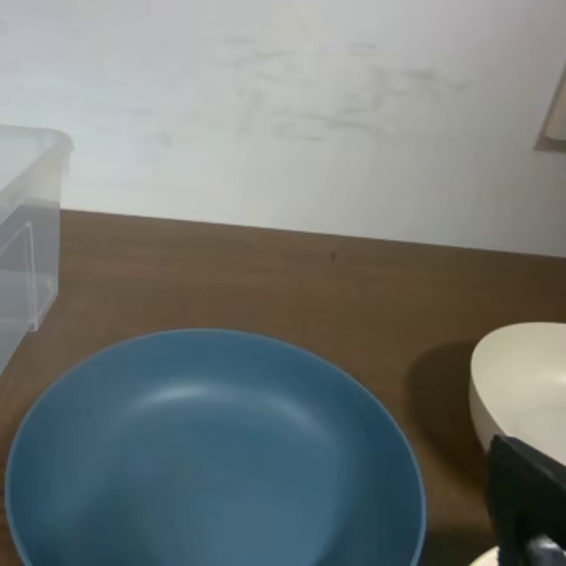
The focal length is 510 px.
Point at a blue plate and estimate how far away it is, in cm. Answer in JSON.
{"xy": [209, 453], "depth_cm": 31.6}
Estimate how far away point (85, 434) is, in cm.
30.3
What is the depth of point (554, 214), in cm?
60.9
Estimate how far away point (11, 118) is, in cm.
57.8
